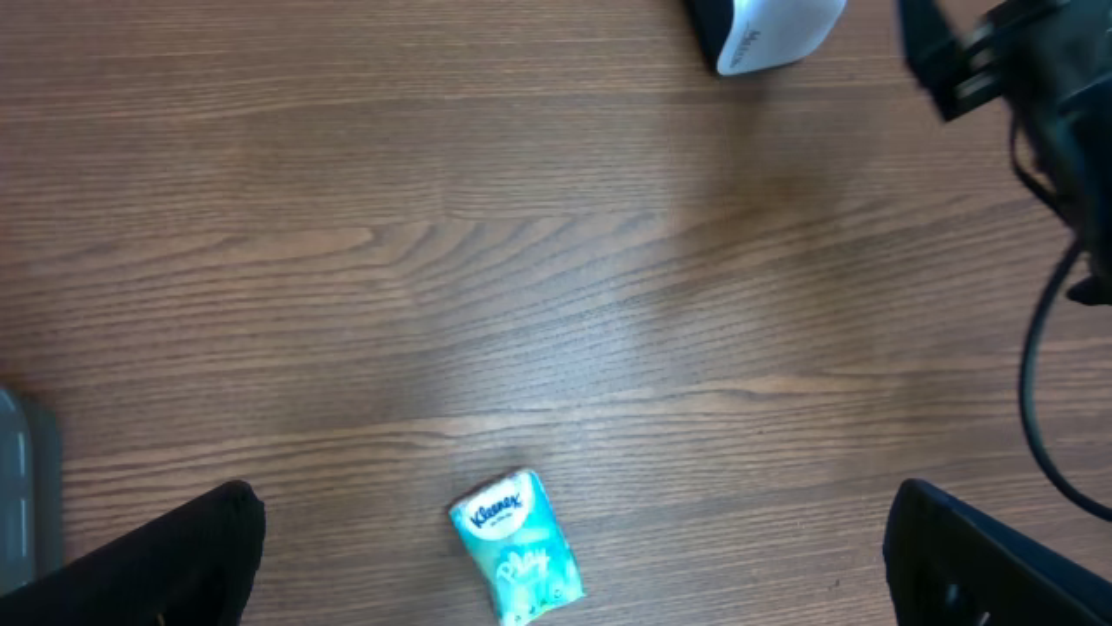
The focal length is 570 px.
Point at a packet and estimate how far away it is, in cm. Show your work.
Pixel: (504, 519)
Edges: (478, 567), (560, 529)
Size in pixels = √((560 - 478)² + (567 - 529)²) = 90 px
Actual size ≈ 4.7 cm
Distance from the camera = focal length · actual size / size in pixels = 570 · 4.7 / 90 = 29.8 cm
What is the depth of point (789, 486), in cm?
36.3
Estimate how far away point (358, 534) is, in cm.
32.0
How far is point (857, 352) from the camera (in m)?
0.389
